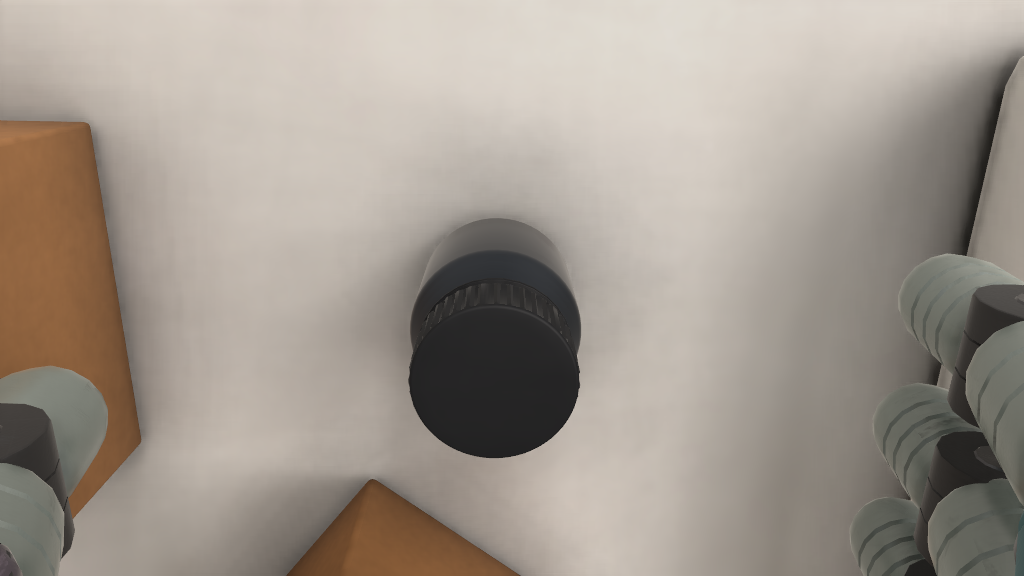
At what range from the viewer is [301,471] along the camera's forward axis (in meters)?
0.332

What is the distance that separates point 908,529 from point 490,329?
4.95 inches

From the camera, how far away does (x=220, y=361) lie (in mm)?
314

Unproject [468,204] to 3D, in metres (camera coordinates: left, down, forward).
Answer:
(0.017, -0.033, 0.293)

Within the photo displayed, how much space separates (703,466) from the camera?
334 mm

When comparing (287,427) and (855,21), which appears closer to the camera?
(855,21)

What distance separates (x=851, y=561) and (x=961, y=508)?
22.9 cm

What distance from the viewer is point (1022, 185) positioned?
0.845 ft

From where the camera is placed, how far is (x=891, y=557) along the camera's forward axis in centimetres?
19.3

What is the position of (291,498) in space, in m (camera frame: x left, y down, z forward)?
(0.101, 0.096, 0.337)

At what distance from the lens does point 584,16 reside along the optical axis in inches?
10.66

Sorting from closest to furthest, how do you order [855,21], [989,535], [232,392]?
1. [989,535]
2. [855,21]
3. [232,392]

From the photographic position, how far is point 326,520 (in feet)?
1.118

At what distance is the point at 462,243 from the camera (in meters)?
0.264

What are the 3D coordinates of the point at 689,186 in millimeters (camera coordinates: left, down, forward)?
(-71, -40, 292)

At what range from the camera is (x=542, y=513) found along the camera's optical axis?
1.118 ft

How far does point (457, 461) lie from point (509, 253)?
0.126 m

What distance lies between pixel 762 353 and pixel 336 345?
0.182 meters

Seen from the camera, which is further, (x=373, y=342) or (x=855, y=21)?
(x=373, y=342)

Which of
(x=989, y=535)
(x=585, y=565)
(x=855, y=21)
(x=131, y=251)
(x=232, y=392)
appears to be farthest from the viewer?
(x=585, y=565)

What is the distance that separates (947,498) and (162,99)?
0.924 ft

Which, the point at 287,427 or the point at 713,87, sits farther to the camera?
the point at 287,427

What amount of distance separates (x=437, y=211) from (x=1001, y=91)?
8.74 inches
